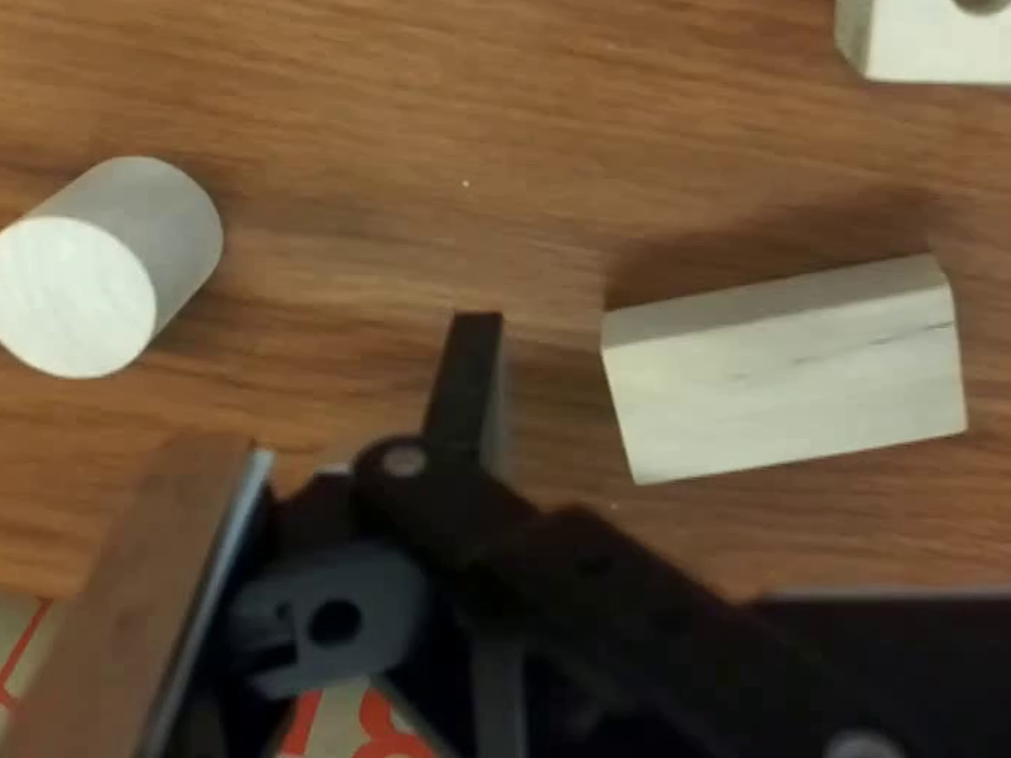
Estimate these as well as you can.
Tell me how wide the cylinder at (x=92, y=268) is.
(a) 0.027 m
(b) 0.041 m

a

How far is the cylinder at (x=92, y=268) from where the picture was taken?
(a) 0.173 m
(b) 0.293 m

a

